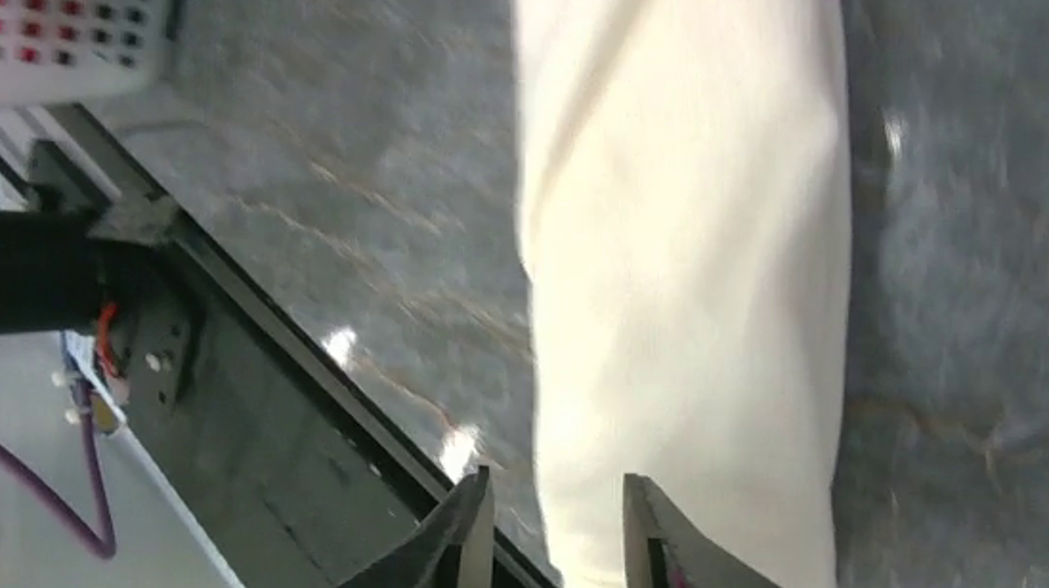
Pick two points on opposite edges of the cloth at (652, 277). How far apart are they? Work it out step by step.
Real size ≈ 7.7 cm
Edge pixels: (529, 281), (848, 273)
Apparent size = sqrt((848 - 529)^2 + (281 - 273)^2) = 319 px
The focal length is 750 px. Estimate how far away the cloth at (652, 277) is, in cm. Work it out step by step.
Depth = focal length * real size / apparent size = 750 * 7.7 / 319 = 18.1 cm
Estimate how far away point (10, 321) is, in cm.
35.8
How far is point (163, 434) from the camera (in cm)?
39.2
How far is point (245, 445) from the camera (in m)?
0.346
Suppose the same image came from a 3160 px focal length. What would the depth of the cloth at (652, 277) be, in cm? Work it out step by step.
Depth = focal length * real size / apparent size = 3160 * 7.7 / 319 = 76.3 cm
